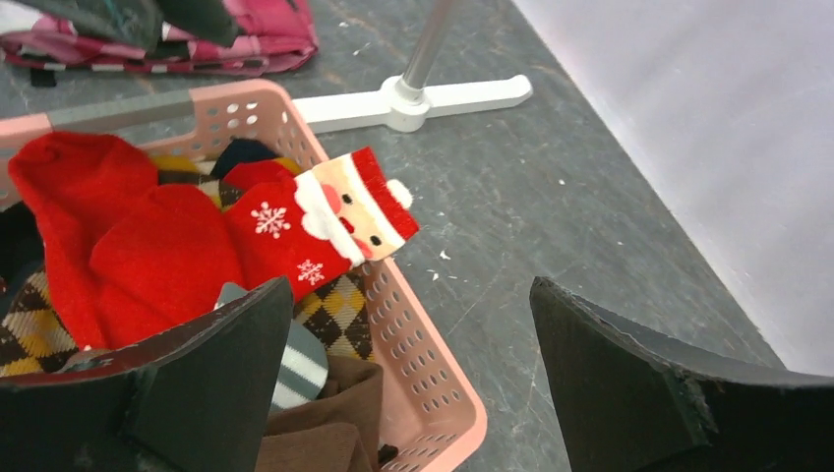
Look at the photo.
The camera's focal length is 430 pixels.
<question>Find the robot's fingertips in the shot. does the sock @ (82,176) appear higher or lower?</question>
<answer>The sock @ (82,176) is higher in the shot.</answer>
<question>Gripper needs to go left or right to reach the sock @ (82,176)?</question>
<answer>Left!</answer>
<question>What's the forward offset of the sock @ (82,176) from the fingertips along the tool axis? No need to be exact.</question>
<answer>The sock @ (82,176): 11 centimetres.</answer>
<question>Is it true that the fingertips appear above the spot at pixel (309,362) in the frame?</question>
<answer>Yes.</answer>
